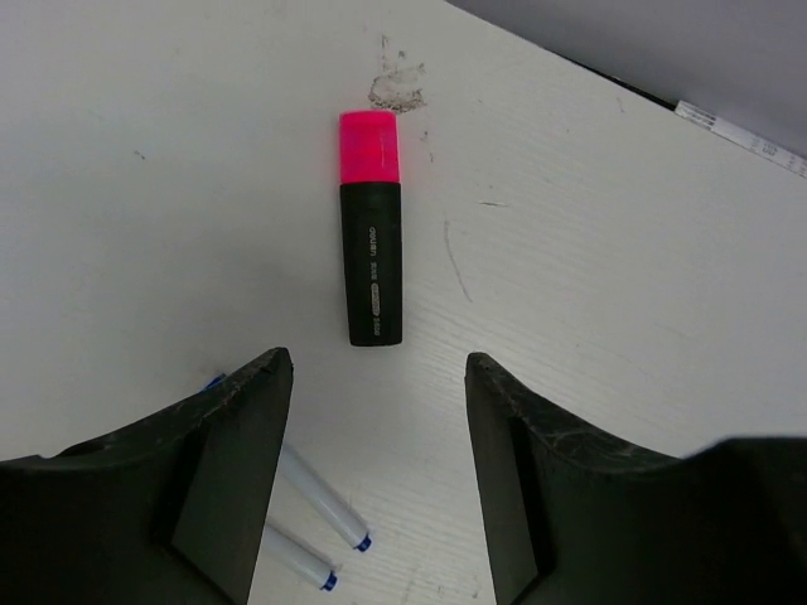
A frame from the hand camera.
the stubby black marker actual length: 10.4 cm
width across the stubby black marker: 2.6 cm
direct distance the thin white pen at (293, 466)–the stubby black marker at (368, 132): 15.5 cm
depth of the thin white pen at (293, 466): 22.7 cm
